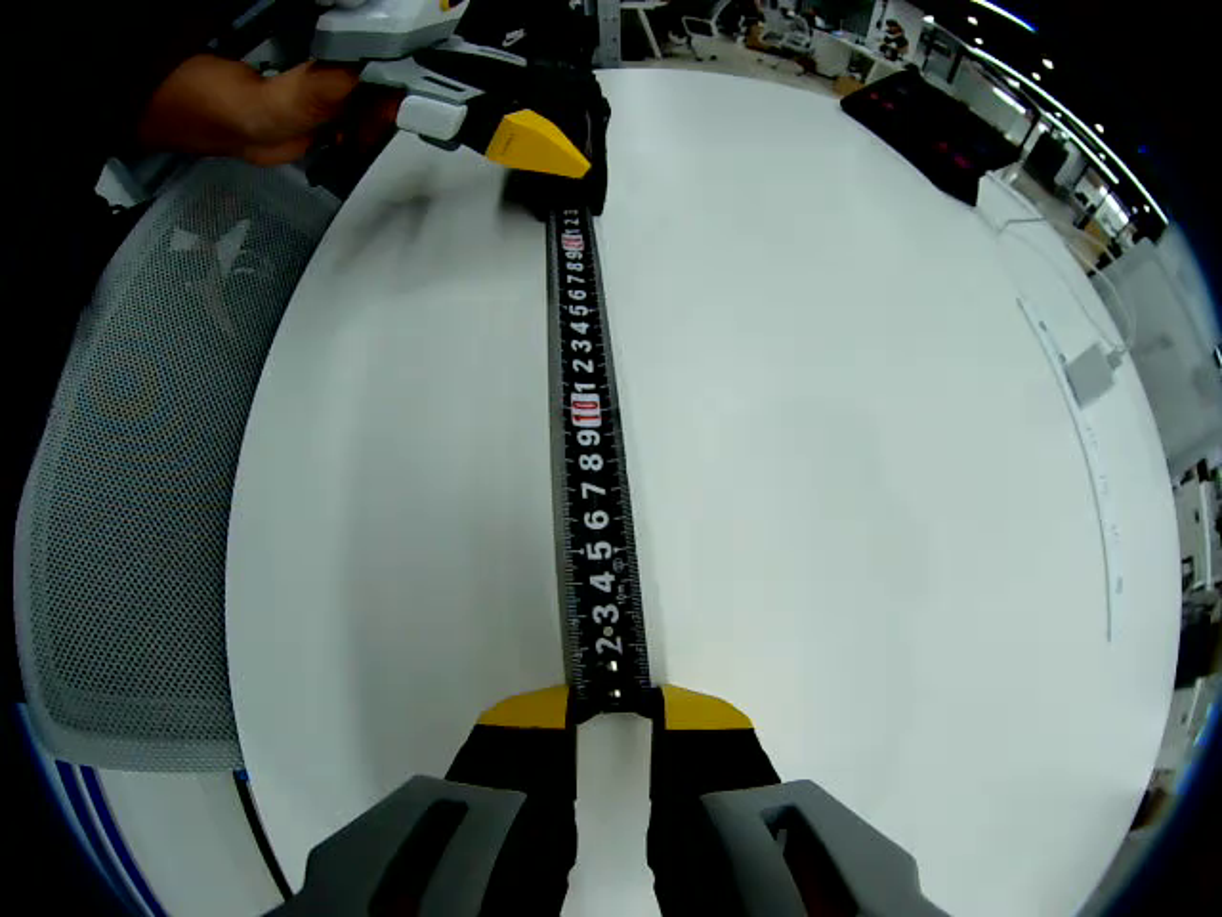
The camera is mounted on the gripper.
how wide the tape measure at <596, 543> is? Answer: It's about 0.9 inches across.
